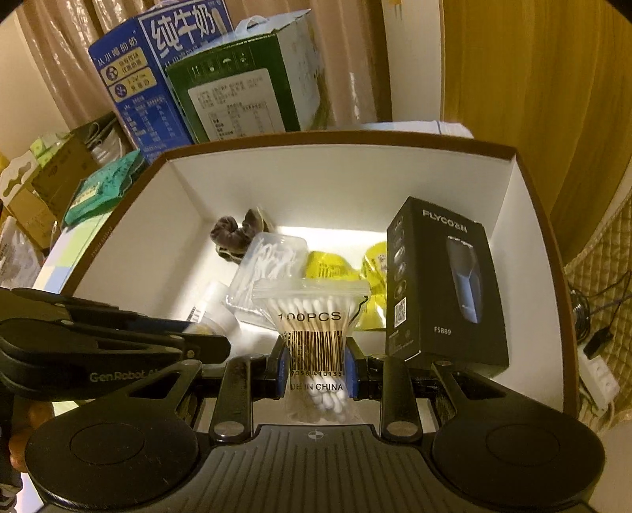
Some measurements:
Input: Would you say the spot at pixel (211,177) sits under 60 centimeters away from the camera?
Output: Yes
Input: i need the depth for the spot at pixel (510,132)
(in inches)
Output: 15.4 inches or so.
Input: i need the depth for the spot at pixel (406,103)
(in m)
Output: Roughly 0.739 meters.
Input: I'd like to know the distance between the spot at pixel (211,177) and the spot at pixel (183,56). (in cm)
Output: Around 17.4 centimeters.
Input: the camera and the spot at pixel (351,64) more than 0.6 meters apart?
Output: Yes
